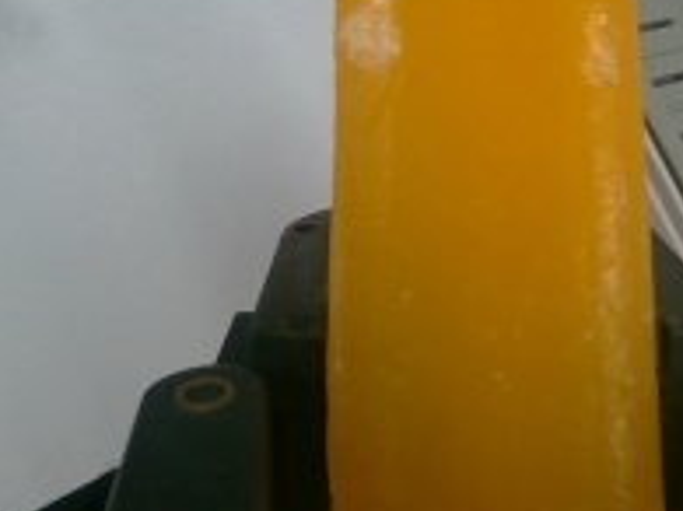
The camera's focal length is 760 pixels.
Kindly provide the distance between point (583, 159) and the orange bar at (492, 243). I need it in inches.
The distance is about 0.5 inches.
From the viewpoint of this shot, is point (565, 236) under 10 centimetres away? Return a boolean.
True
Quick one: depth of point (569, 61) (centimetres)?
Depth: 7.0 centimetres.
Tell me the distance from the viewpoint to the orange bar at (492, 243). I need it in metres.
0.069 metres, roughly.
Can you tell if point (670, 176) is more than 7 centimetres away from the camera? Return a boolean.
True
